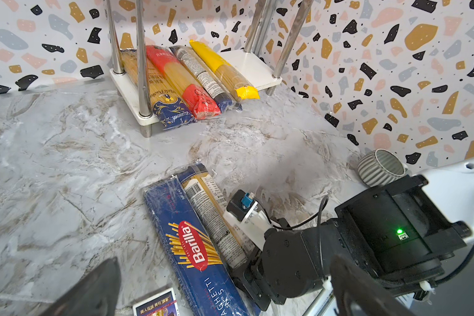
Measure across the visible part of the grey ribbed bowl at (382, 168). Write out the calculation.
Actual size ~ 11.4 cm
Edges: (360, 177), (398, 159)
Apparent size = sqrt((398 - 360)**2 + (177 - 159)**2) = 42 px
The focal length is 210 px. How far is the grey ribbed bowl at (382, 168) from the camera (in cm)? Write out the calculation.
Depth = focal length * actual size / apparent size = 210 * 11.4 / 42 = 57.0 cm
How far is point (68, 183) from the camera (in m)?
0.412
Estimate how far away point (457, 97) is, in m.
0.556
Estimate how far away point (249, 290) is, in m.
0.301
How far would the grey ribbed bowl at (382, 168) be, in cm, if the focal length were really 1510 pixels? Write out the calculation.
Depth = focal length * actual size / apparent size = 1510 * 11.4 / 42 = 409.9 cm
